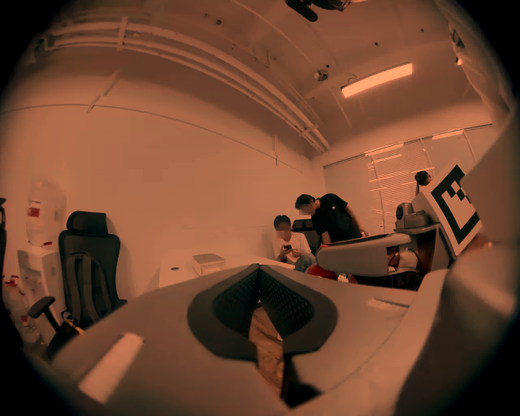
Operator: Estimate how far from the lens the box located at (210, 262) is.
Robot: Depth: 0.76 m.
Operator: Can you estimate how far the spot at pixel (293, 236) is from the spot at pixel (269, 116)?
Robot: It's about 2.35 m.
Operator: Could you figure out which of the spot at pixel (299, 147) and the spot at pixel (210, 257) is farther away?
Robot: The spot at pixel (299, 147) lies farther out.
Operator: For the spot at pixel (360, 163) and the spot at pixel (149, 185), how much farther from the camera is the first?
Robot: Depth difference is 1.35 m.
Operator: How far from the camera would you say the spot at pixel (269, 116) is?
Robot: Looks like 2.20 m.
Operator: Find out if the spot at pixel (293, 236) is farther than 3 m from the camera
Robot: No
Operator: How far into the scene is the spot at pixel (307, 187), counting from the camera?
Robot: Looks like 2.66 m.
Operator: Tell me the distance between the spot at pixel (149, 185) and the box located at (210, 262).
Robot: Around 0.81 m.
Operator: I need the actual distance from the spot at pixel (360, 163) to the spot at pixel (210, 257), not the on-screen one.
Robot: approx 3.18 m
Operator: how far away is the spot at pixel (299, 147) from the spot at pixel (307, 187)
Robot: Around 1.07 m.
